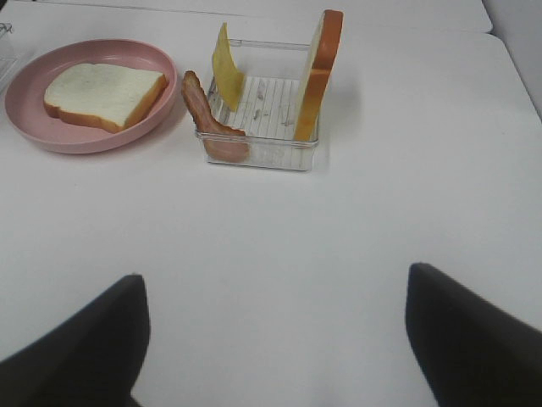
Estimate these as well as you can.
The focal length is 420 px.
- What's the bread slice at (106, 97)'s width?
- Approximately 0.13 m.
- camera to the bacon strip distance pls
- Close to 0.46 m.
